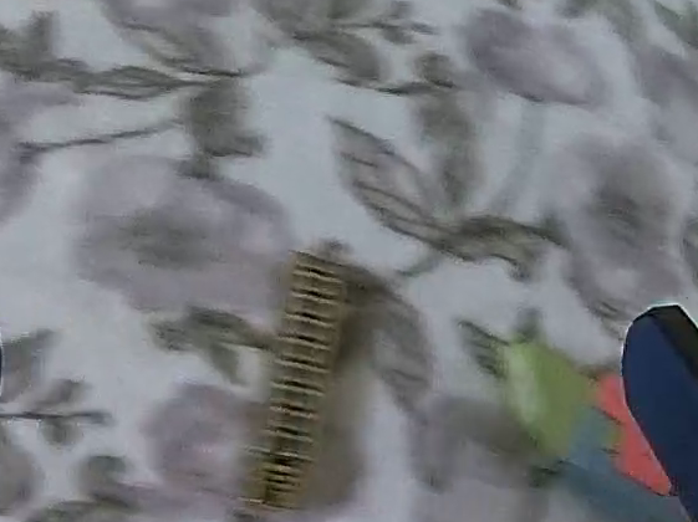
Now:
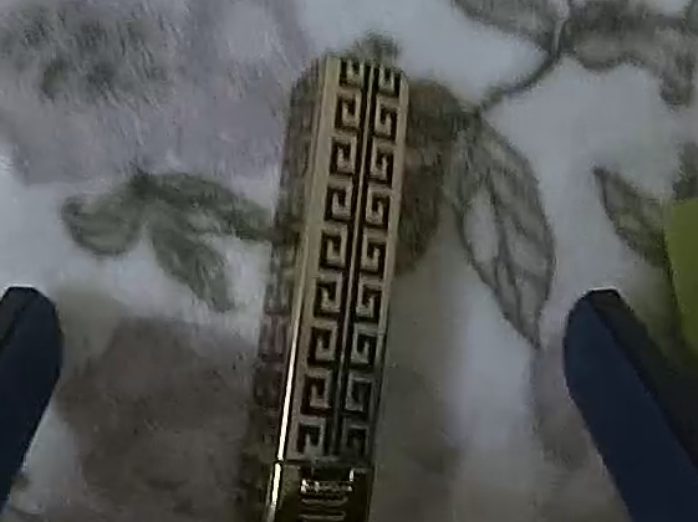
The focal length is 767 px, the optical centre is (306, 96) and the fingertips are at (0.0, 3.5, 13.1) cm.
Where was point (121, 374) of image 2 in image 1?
[180, 412]
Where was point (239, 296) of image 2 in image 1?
[246, 377]
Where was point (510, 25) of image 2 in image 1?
[415, 234]
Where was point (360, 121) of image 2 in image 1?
[314, 288]
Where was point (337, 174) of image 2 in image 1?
[301, 315]
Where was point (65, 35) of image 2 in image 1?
[156, 232]
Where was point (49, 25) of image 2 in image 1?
[147, 226]
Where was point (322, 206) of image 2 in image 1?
[291, 330]
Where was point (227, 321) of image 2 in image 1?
[239, 389]
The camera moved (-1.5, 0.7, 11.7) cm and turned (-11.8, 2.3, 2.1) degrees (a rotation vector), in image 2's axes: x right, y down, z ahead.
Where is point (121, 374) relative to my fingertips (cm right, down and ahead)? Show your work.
In image 1: (180, 412)
Lens distortion: too large to triangulate
Depth by eye ~ 11.9 cm
Right of the camera ~ -3.1 cm
Down from the camera ~ 4.6 cm
Offset = (right, down, depth) - fingertips = (-3.1, 4.6, 11.9) - (0.0, 3.5, 13.1) = (-3.1, 1.1, -1.2) cm
Is that point where the fingertips would close? maybe
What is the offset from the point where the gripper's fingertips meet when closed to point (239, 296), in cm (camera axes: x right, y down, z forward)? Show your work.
In image 1: (246, 377)
Lens distortion: too large to triangulate
Depth by eye ~ 12.8 cm
Right of the camera = (x - centre x) * depth / focal length = (239 - 306) * 12.8 / 767 = -1.1 cm
Down from the camera = (y - centre y) * depth / focal length = (296 - 96) * 12.8 / 767 = 3.3 cm
Offset = (right, down, depth) - fingertips = (-1.1, 3.3, 12.8) - (0.0, 3.5, 13.1) = (-1.1, -0.2, -0.3) cm
Is that point where the fingertips would close? yes
